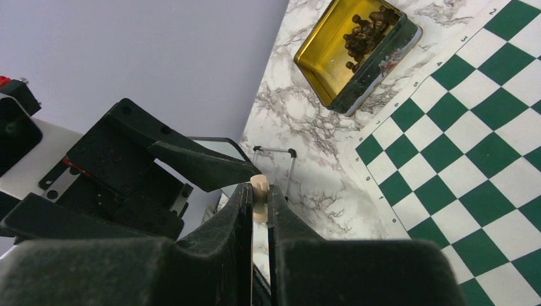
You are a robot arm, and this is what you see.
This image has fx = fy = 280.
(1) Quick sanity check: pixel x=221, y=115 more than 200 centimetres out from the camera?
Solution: No.
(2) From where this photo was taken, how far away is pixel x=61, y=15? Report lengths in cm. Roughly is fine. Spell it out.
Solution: Fifty-six centimetres.
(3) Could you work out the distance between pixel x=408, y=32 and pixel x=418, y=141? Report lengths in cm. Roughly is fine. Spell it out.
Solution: Fifteen centimetres.
